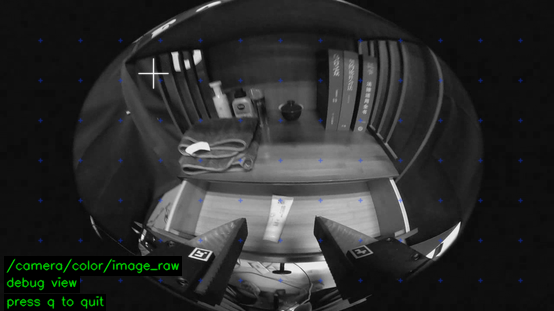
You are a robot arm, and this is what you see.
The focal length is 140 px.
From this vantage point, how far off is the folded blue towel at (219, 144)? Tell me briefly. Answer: Roughly 270 mm.
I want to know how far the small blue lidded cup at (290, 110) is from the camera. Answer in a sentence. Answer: The small blue lidded cup at (290, 110) sits about 385 mm away.
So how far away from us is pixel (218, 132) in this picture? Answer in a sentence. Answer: That's 295 mm.
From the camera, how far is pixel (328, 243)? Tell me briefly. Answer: Roughly 91 mm.
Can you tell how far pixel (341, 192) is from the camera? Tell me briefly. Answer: Close to 348 mm.
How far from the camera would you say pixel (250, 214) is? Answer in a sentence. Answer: I'd estimate 328 mm.
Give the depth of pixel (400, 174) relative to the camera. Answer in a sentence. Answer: The depth is 222 mm.
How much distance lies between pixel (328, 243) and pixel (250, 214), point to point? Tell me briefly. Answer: Just about 273 mm.
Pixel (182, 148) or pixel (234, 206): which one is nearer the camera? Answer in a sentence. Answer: I'd say pixel (182, 148).
